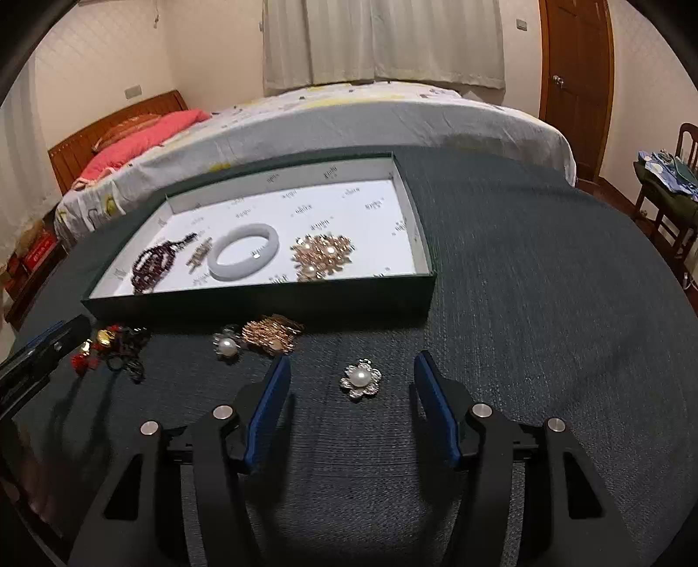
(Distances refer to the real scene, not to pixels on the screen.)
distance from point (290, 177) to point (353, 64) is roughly 166 centimeters
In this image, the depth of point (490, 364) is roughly 13 centimeters.
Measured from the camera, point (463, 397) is 8 centimeters away.
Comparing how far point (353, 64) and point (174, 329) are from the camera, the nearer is point (174, 329).
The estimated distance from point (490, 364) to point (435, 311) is 5 centimeters.
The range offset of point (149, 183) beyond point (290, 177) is 27 centimeters.
